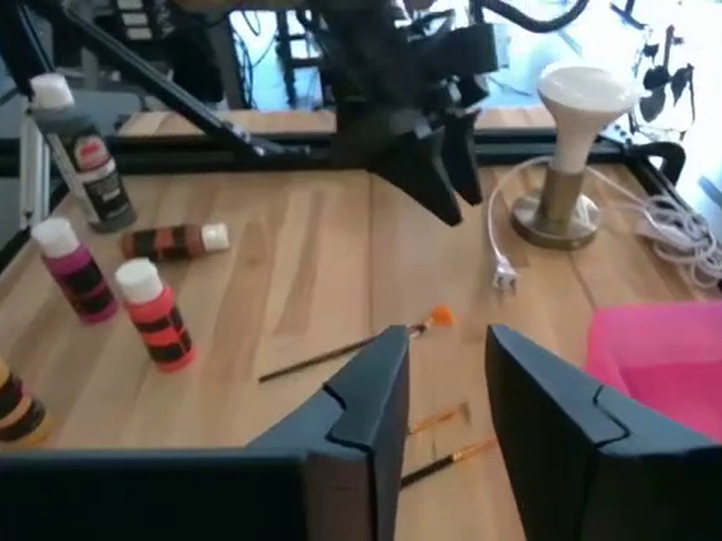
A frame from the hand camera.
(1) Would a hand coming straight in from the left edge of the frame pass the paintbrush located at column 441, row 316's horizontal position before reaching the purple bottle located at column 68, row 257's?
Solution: No
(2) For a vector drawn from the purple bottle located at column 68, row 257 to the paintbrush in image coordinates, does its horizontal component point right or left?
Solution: Right
